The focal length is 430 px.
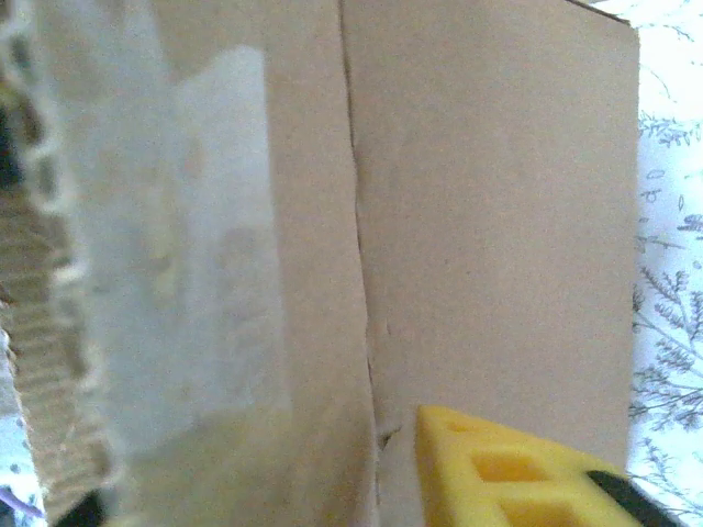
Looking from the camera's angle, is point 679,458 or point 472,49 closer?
point 472,49

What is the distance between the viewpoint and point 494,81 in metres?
0.11

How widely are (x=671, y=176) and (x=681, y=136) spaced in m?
0.02

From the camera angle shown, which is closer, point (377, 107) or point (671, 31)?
point (377, 107)

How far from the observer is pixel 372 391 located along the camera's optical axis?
0.09 metres

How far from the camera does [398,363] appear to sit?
0.10 meters

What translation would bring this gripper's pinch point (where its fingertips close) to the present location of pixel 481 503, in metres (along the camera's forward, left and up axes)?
(-0.035, -0.016, 0.003)

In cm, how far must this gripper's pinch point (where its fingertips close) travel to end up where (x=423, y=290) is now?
3.3

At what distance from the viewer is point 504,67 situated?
11.5cm

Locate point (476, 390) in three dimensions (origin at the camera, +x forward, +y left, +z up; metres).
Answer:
(0.113, -0.032, -0.034)

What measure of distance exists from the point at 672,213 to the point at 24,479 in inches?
21.00

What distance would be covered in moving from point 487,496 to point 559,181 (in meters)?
0.11

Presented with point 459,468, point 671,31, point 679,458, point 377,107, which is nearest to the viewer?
point 459,468

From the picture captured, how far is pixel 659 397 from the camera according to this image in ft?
0.75

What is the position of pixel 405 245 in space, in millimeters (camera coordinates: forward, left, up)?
(96, -11, 4)

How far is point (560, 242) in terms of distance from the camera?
137 mm

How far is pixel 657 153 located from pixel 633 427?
0.520 ft

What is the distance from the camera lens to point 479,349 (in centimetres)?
11.3

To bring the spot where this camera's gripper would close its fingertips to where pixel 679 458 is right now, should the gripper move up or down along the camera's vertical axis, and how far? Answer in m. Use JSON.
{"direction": "down", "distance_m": 0.066}

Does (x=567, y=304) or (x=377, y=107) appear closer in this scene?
(x=377, y=107)

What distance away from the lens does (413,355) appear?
0.10 meters

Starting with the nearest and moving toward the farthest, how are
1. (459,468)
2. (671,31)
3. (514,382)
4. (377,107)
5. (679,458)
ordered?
(459,468) < (377,107) < (514,382) < (679,458) < (671,31)

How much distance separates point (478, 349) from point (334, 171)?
62 mm

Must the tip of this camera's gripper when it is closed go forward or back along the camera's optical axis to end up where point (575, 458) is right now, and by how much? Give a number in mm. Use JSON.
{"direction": "back", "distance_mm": 25}

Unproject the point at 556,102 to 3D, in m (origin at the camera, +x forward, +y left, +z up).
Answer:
(0.130, -0.062, 0.049)

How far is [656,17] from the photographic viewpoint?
0.863ft

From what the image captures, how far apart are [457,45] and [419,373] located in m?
0.08
